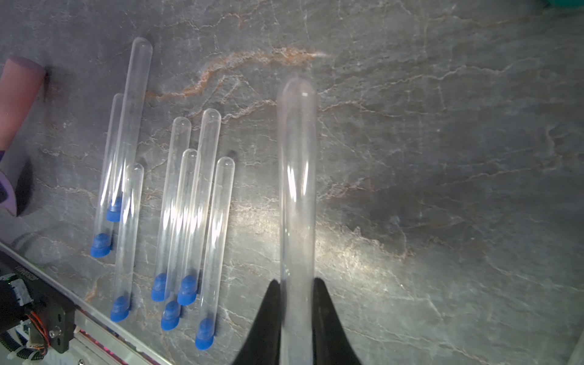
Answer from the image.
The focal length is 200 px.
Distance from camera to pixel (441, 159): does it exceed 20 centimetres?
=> Nope.
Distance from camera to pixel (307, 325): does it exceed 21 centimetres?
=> Nope.
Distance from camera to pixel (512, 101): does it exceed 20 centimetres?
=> Nope.
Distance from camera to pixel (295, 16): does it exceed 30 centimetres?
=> Nope.
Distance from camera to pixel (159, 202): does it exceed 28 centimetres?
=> Nope.
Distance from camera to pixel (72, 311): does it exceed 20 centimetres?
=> Yep.
